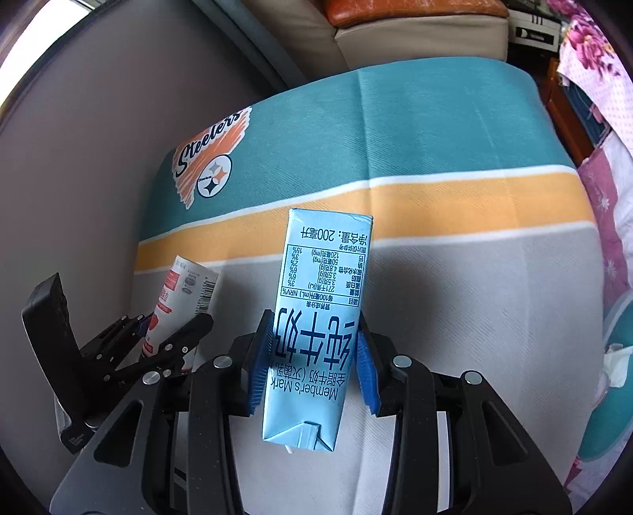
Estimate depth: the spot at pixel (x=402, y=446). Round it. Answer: 4 cm
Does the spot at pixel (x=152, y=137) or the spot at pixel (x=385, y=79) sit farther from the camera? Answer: The spot at pixel (x=152, y=137)
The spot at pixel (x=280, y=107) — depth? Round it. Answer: 26 cm
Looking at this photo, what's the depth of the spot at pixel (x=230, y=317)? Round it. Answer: 22 cm
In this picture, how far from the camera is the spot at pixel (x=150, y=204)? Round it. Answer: 36 cm
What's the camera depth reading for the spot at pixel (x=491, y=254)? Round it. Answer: 14 cm
